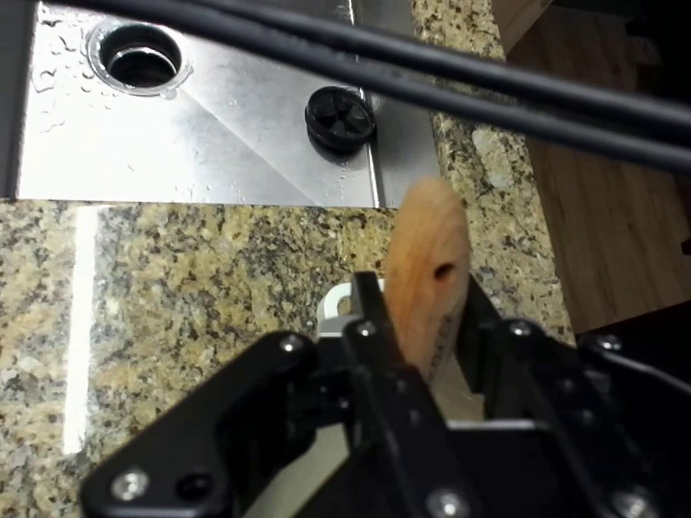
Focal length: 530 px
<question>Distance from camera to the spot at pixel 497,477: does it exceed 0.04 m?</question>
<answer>Yes.</answer>
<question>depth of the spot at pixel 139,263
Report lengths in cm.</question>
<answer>~36.9 cm.</answer>
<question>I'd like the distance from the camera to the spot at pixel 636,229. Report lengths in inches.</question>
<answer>~67.6 in.</answer>
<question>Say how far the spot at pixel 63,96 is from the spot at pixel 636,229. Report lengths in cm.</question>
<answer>~169.0 cm.</answer>
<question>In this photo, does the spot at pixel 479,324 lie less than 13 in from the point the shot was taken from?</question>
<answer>Yes.</answer>
